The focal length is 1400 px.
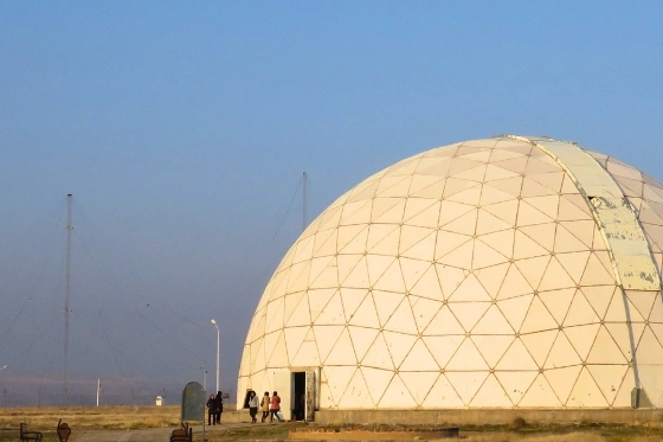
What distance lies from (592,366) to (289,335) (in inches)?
469

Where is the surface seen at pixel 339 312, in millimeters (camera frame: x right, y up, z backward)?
(286, -3296, -50689)

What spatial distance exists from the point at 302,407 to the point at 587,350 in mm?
11452

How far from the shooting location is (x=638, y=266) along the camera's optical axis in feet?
159

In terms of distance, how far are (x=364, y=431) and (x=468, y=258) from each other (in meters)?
9.44

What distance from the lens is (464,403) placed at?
46551mm

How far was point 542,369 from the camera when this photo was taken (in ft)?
153

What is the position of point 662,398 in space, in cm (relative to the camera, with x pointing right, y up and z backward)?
(1112, -598, -4672)

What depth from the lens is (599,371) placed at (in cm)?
4644

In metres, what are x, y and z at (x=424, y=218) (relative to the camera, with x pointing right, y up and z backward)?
(3.40, 0.08, -51.18)

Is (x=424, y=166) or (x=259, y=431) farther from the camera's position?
(x=424, y=166)

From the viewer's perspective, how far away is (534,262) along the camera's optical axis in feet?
158

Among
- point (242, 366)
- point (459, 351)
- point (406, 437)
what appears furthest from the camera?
point (242, 366)

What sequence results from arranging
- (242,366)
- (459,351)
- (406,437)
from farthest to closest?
(242,366) > (459,351) > (406,437)

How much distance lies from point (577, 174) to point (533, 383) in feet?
31.5

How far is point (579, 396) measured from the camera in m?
46.2

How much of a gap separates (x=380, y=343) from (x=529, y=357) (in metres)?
5.42

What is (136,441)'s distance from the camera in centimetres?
3949

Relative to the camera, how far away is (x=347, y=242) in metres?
52.7

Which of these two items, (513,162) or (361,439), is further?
(513,162)

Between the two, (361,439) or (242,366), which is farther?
(242,366)

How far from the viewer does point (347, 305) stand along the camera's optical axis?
5055 centimetres

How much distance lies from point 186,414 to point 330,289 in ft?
37.2
